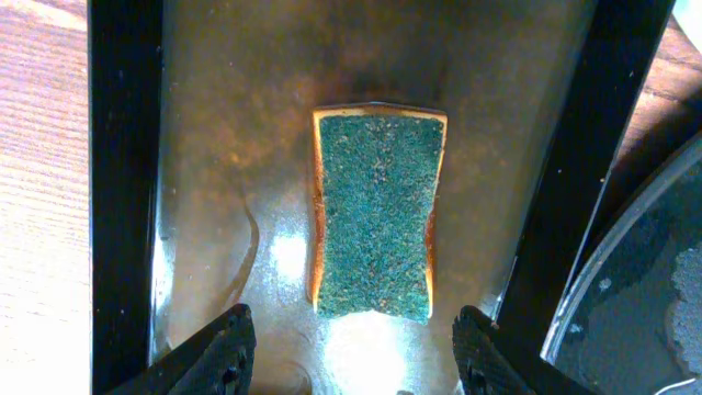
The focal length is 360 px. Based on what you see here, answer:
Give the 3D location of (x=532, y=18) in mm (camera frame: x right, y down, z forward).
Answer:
(76, -77, 151)

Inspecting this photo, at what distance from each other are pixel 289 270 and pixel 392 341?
0.07m

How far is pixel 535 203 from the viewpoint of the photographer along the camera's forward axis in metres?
0.17

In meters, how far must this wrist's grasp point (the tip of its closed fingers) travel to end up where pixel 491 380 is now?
0.04

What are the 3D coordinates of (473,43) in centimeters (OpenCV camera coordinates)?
(5.2, -6.7, 15.4)

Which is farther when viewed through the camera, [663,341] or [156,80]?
[663,341]

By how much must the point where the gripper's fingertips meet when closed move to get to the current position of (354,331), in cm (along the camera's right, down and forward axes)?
(0.1, 3.8, 9.5)

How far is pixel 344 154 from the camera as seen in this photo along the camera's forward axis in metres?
0.14

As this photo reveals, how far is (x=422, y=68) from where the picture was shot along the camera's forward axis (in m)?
0.16

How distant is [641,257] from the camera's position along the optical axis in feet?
0.56

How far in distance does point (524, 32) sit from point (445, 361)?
0.550 feet

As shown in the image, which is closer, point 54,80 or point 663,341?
point 54,80

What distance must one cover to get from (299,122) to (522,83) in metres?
0.10

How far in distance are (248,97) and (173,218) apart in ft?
0.23

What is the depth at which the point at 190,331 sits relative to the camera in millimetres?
190

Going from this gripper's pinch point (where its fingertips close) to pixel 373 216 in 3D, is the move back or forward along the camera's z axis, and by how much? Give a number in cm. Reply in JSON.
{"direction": "forward", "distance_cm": 5.2}

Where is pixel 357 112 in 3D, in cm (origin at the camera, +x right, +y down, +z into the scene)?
(0.1, -3.3, 13.9)

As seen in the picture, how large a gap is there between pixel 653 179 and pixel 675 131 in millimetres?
29

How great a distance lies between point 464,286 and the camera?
18.2cm

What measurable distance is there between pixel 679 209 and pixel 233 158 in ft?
0.69

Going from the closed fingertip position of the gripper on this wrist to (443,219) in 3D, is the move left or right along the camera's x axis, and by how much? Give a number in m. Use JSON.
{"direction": "right", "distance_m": 0.045}

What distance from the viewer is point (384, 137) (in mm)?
139

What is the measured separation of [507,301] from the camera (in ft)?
0.59

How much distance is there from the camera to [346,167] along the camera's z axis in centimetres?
14.3
